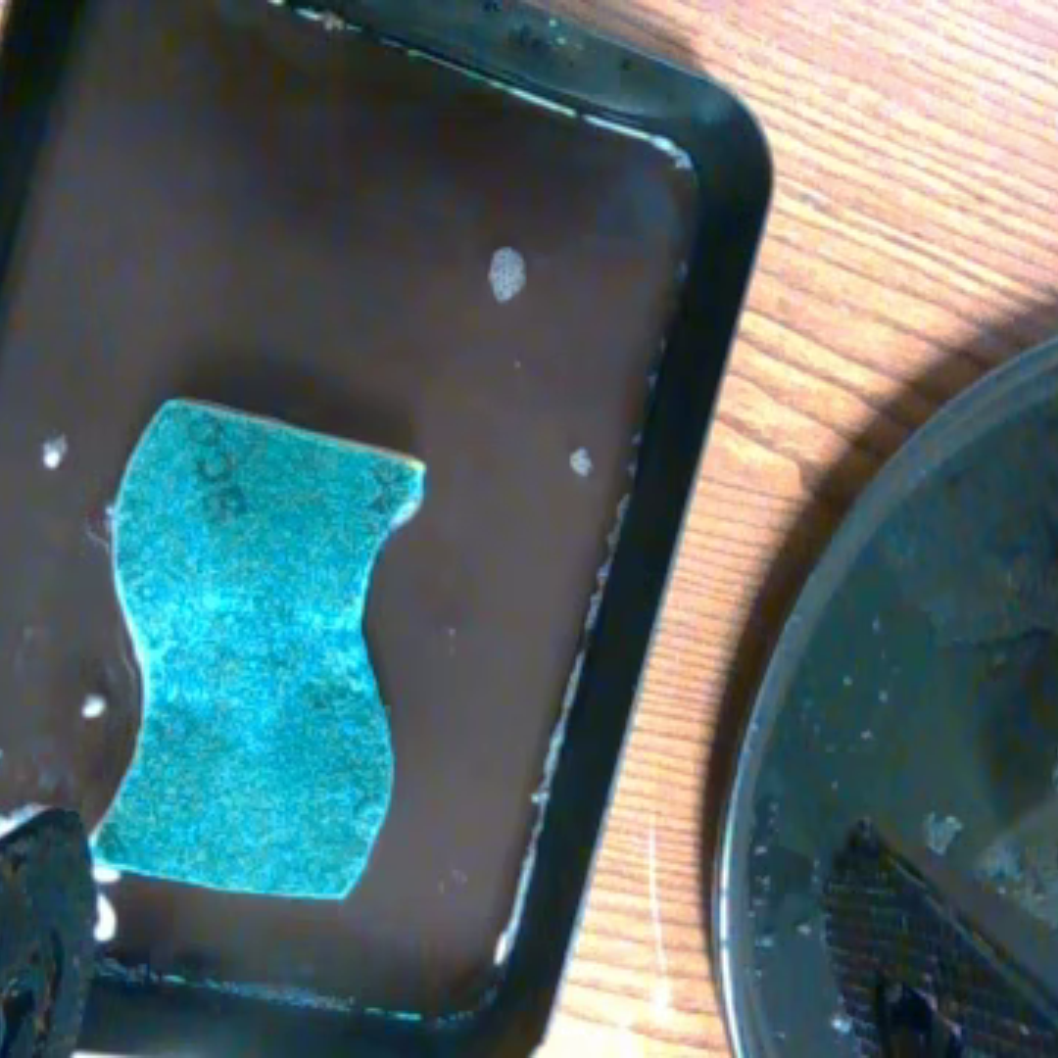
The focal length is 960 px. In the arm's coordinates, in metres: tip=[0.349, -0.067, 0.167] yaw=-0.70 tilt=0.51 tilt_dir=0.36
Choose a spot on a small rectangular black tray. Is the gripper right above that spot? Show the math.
Small rectangular black tray: at (401, 177)
Going straight down, the gripper lands at: (291, 643)
Gap right in the image: about 0.029 m
Gap up in the image: about 0.127 m
Image right, in the arm's axes = (cos(yaw), sin(yaw)) = (cos(-0.70), sin(-0.70)) = (0.765, -0.644)
Image up, in the arm's axes = (-sin(yaw), cos(yaw)) = (0.644, 0.765)
Move = gap right * image right + gap up * image up = 0.029 * (0.765, -0.644) + 0.127 * (0.644, 0.765) = (0.104, 0.078) m
New position = tip + move = (0.349, -0.067) + (0.104, 0.078) = (0.453, 0.011) m
Distance to move = sqrt(0.104^2 + 0.078^2) = 0.130 m
Lined up (within 0.02 m)? 0.130 >= 0.02, so no
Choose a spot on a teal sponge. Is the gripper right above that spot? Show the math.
Teal sponge: at (254, 648)
Going straight down, the gripper lands at: (291, 643)
Gap right in the image: about -0.009 m
Gap up in the image: about -0.001 m
Image right, in the arm's axes = (cos(yaw), sin(yaw)) = (cos(-0.70), sin(-0.70)) = (0.765, -0.644)
Image up, in the arm's axes = (-sin(yaw), cos(yaw)) = (0.644, 0.765)
Move = gap right * image right + gap up * image up = -0.009 * (0.765, -0.644) + (-0.001) * (0.644, 0.765) = (-0.008, 0.005) m
New position = tip + move = (0.349, -0.067) + (-0.008, 0.005) = (0.341, -0.062) m
Distance to move = sqrt((-0.008)^2 + 0.005^2) = 0.009 m
Lined up (within 0.02 m)? 0.009 < 0.02, so yes
